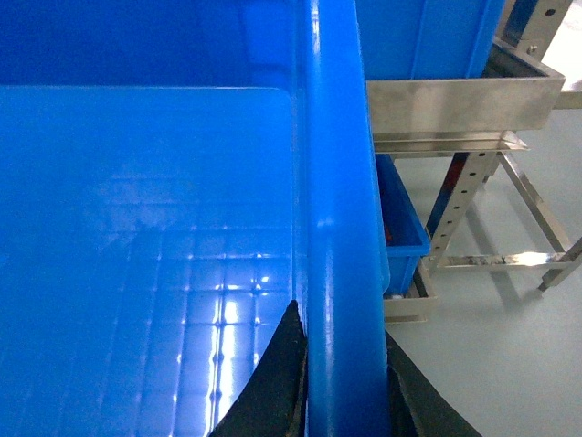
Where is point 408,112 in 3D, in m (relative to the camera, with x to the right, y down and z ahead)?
(0.160, -0.143, 0.494)

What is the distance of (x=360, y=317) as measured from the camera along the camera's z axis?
7.5cm

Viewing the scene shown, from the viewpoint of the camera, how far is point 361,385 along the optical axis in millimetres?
70

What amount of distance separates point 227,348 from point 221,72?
0.669ft

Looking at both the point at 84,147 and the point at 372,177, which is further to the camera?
the point at 84,147

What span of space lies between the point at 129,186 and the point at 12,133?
0.339 ft

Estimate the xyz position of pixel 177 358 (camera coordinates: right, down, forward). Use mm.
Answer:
(-67, 83, 215)

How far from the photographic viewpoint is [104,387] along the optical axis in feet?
0.684

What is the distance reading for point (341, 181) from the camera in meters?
0.087

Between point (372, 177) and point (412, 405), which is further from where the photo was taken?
point (372, 177)

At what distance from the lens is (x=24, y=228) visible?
25.1cm

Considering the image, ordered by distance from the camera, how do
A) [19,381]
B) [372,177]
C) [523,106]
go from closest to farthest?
[372,177]
[19,381]
[523,106]

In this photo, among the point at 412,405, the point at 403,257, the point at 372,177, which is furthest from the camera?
the point at 403,257

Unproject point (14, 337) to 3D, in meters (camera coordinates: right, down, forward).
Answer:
(-0.167, 0.072, 0.221)

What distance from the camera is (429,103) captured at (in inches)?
19.06

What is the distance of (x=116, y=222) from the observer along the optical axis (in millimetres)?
254

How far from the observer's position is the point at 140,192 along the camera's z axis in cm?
26.4

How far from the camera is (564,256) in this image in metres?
1.045

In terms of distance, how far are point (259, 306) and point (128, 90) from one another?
0.687 feet

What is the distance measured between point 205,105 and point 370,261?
0.820 feet

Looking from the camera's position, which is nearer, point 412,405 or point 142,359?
point 412,405

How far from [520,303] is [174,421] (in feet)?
3.922
